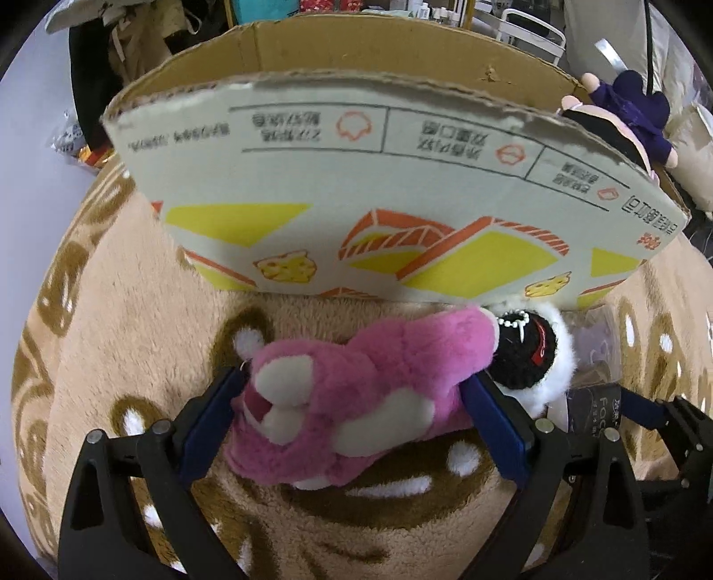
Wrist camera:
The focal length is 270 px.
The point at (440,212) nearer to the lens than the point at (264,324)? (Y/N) Y
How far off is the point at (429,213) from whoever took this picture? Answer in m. 0.079m
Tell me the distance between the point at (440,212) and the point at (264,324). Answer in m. 0.101m
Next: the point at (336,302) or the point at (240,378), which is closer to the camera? The point at (240,378)
